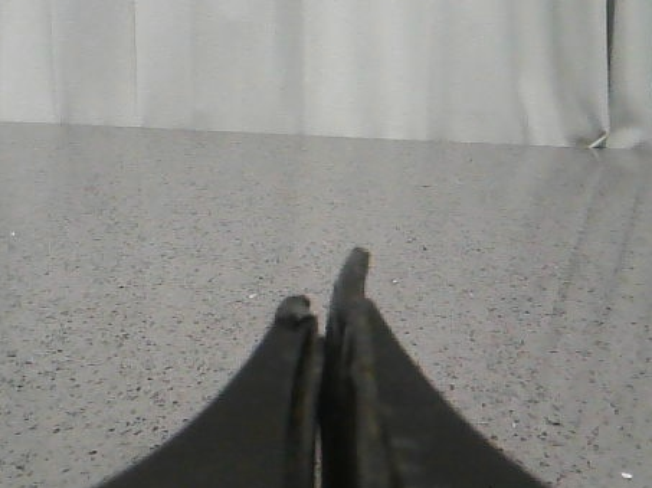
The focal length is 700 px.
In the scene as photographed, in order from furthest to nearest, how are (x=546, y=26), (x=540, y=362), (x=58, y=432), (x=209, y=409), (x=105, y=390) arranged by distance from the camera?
1. (x=546, y=26)
2. (x=540, y=362)
3. (x=105, y=390)
4. (x=58, y=432)
5. (x=209, y=409)

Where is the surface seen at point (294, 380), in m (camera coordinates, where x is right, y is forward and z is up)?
(-0.004, 0.089, -0.017)

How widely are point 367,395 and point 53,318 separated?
0.318 m

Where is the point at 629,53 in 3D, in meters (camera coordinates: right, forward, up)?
(0.327, 0.747, 0.205)

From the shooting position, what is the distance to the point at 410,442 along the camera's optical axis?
0.074 m

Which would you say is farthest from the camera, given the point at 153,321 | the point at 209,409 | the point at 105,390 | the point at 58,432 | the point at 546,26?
the point at 546,26

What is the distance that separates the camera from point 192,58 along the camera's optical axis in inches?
29.99

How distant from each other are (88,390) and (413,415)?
0.257 metres

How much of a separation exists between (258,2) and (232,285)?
43.0 centimetres

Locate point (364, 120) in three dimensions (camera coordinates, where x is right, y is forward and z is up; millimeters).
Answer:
(44, 788, 140)

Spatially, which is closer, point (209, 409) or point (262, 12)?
point (209, 409)

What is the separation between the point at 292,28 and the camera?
74.7cm

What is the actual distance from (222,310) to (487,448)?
0.316 meters

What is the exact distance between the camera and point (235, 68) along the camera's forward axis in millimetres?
766

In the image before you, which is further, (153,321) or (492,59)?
(492,59)

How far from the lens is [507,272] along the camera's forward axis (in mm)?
445

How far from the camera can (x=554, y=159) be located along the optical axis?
0.732m

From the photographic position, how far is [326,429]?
0.340ft

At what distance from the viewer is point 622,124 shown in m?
0.780

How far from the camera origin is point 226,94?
0.778 metres

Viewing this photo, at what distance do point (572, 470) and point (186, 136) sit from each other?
0.591 meters

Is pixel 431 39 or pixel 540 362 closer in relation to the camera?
pixel 540 362

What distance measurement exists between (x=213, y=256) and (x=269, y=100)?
0.368 meters
